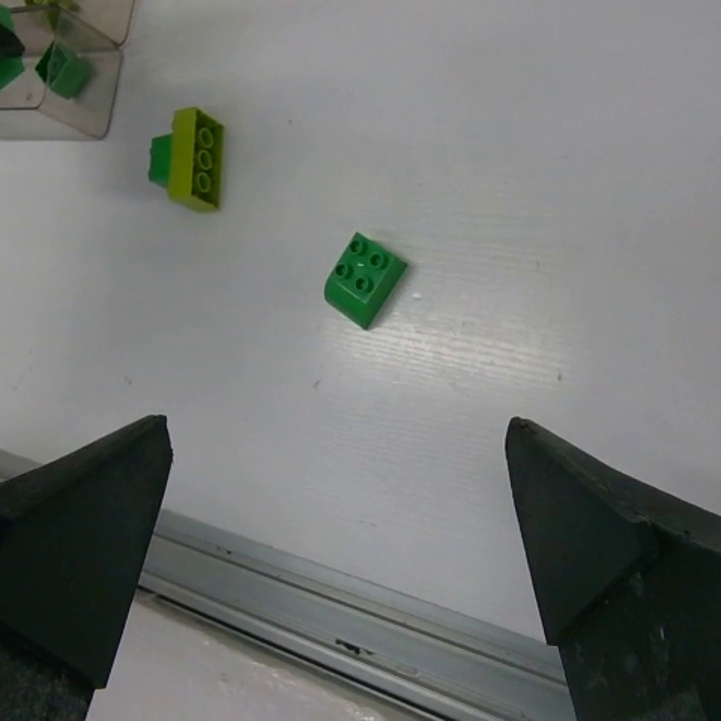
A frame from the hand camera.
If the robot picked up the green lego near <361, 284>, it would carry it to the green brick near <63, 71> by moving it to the left in the frame.
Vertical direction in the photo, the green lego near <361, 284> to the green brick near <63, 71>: up.
